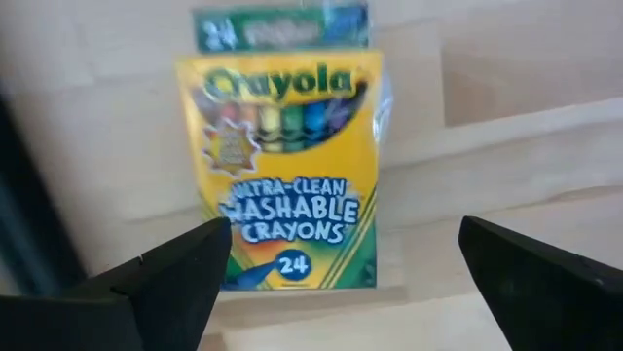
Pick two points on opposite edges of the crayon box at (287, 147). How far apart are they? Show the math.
Real span ≈ 6.9 cm
Endpoints: (193, 154), (379, 142)
Span in the image = √((379 - 193)² + (154 - 142)²) = 186 px
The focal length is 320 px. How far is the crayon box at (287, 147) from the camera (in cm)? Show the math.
Distance from the camera = focal length × real span / span in the image = 320 × 6.9 / 186 = 11.9 cm
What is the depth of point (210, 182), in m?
0.119
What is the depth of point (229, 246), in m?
0.107
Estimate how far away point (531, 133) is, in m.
0.148
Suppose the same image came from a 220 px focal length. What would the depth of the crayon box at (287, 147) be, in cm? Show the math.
Distance from the camera = focal length × real span / span in the image = 220 × 6.9 / 186 = 8.2 cm
